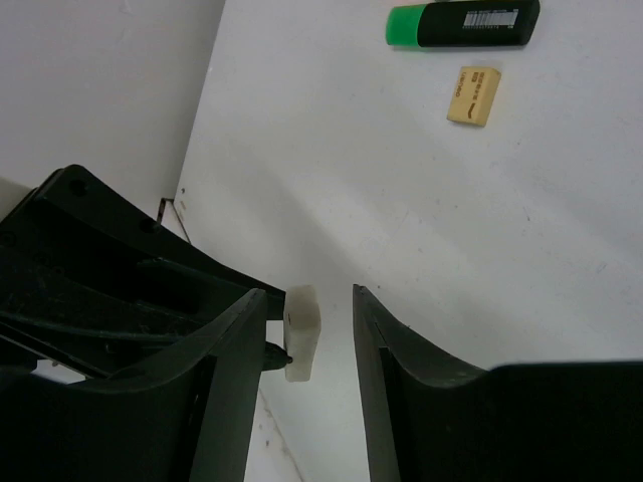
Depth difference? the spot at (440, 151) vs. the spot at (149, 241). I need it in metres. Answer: 0.089 m
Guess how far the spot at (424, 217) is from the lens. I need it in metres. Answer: 0.276 m
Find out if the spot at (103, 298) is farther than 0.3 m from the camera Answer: No
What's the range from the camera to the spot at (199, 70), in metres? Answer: 0.626 m
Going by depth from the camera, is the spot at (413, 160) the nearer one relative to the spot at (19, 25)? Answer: Yes
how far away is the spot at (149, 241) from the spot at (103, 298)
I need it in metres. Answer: 0.031 m
